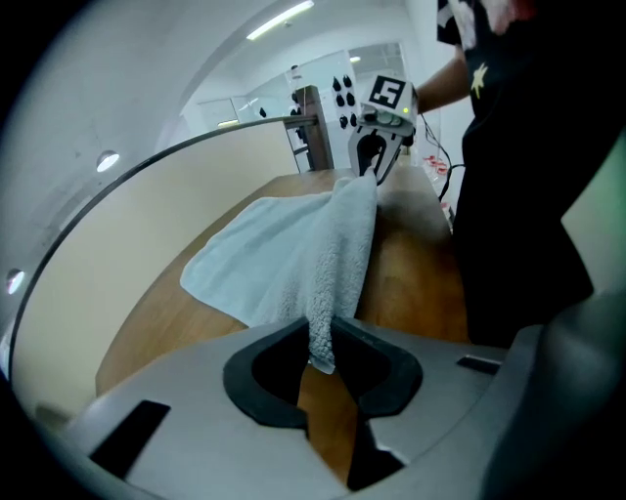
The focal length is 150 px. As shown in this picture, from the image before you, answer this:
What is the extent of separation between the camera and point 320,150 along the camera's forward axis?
3.688ft

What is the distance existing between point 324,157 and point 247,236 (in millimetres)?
1221

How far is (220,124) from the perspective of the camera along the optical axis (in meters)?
2.232

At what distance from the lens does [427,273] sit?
144mm

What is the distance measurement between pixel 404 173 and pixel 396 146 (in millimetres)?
185

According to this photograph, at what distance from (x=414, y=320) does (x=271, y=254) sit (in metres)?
0.191

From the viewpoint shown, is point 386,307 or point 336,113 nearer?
point 386,307

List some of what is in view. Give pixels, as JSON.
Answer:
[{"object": "curved beige wall", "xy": [117, 254]}]

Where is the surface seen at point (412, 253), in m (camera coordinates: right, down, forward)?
(0.122, 0.006, 0.170)

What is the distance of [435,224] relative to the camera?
0.194 metres

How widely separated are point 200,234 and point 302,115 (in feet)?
3.359

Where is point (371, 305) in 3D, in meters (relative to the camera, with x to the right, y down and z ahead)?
(0.055, 0.057, 0.139)

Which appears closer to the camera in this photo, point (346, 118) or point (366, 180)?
point (366, 180)

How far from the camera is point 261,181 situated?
1.866 ft

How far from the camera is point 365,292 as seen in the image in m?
0.151

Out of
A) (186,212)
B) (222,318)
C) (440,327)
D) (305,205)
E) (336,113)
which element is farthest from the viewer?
(336,113)

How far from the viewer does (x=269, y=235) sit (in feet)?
0.786

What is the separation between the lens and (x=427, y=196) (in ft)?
0.819
